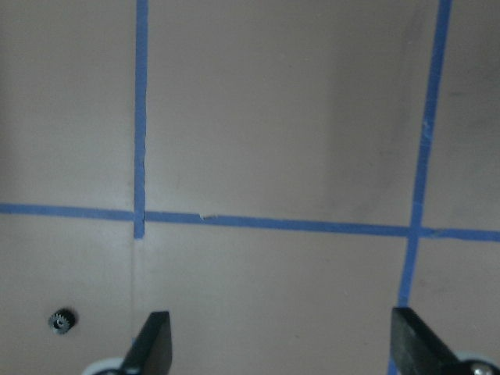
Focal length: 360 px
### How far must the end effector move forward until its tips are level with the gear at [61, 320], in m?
Approx. 0.173 m.

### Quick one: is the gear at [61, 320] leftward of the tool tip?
Yep.

